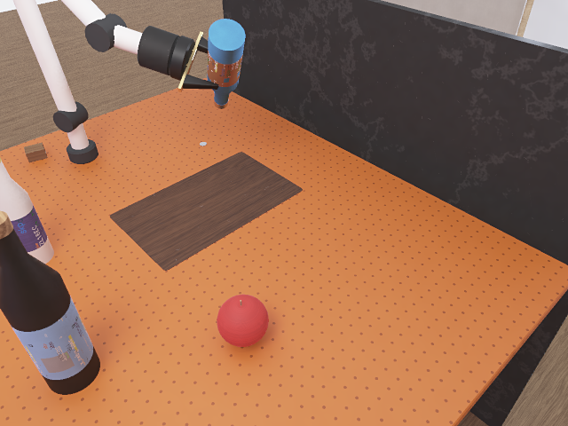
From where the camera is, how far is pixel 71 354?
63.9 cm

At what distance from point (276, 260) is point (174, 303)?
0.657ft

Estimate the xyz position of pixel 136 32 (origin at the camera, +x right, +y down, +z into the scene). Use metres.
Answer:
(-0.268, -0.327, 0.853)

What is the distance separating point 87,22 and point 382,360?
30.17 inches

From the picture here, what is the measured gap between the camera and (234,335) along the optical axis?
696 millimetres

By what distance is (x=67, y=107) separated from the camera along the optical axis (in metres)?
1.059

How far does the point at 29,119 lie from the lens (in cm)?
287.7

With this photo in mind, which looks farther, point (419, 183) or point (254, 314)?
point (419, 183)

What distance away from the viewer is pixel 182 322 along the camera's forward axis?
77.6cm

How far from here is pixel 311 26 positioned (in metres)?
1.211

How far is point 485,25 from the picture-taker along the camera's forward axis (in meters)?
3.557

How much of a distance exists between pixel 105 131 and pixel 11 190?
0.506m

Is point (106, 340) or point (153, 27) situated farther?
point (153, 27)

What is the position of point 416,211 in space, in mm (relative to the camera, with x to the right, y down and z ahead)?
(278, -3, 988)

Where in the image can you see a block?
(35, 152)

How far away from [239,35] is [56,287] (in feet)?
1.564

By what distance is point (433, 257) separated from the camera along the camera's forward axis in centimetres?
88.4

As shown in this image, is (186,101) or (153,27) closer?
(153,27)
